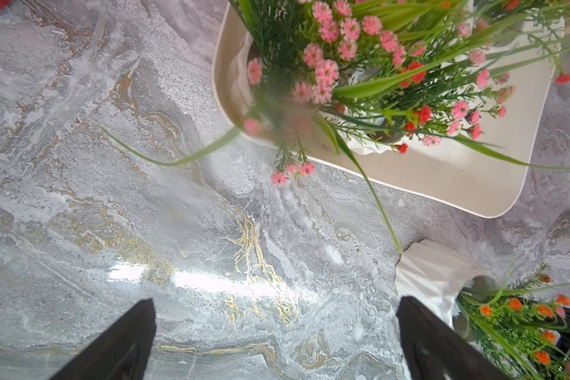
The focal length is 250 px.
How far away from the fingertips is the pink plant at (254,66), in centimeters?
I'd put it at 10.6cm.
